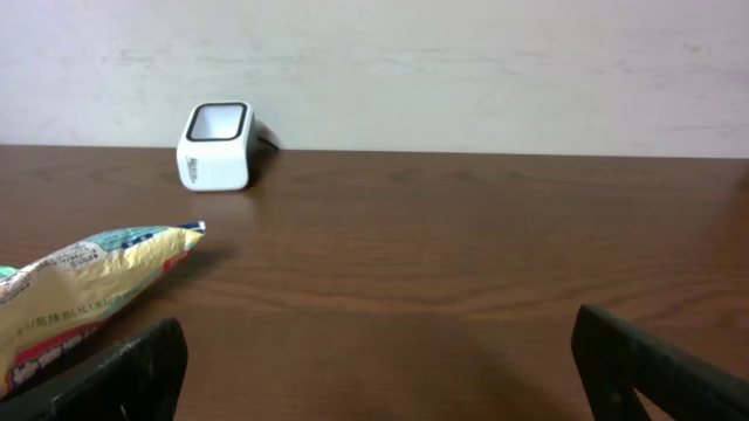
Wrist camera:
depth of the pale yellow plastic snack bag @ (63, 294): 24.8 centimetres
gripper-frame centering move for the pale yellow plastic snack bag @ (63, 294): left: 20.4 centimetres, then down: 8.3 centimetres
